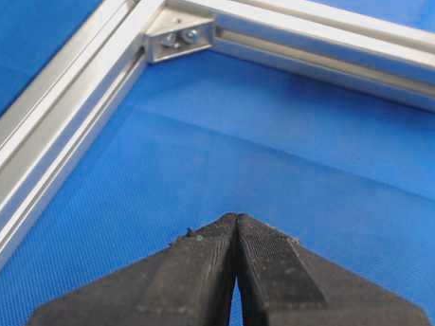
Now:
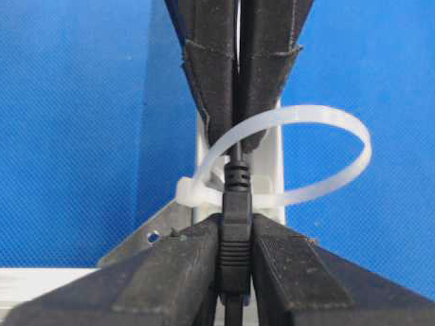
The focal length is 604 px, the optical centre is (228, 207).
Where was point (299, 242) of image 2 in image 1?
on the gripper
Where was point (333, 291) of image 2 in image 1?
on the gripper
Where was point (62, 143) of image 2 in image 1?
out of view
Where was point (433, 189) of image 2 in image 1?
out of view
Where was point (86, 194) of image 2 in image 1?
out of view
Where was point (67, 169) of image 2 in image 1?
out of view
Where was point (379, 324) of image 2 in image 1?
on the gripper
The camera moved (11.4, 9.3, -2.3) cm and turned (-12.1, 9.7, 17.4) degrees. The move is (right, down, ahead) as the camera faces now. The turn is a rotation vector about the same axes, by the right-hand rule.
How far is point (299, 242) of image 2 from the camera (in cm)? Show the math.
Same point in image 1: it moves with the camera, so can't triangulate
Depth ≈ 12.1 cm
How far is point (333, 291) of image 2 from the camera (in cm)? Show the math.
Same point in image 1: it moves with the camera, so can't triangulate
Depth ≈ 8.4 cm
